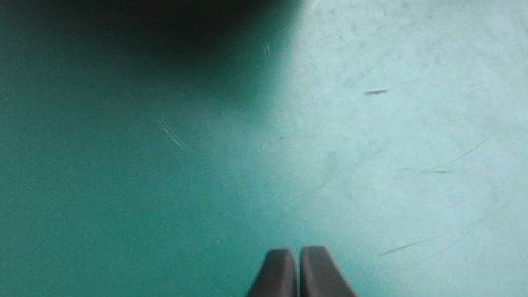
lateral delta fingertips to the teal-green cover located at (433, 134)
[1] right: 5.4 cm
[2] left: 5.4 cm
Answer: 1
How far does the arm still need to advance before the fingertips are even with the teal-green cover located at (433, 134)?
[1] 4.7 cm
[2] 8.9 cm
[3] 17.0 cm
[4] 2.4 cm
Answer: 2
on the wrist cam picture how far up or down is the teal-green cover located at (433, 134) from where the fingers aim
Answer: Up: 0.6 cm.
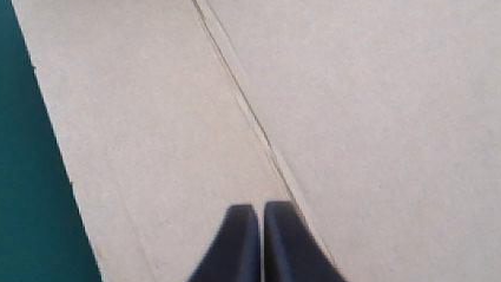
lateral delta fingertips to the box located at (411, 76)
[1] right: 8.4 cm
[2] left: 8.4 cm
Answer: 1
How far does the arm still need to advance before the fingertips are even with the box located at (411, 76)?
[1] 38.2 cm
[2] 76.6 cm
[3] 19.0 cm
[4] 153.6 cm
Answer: 3
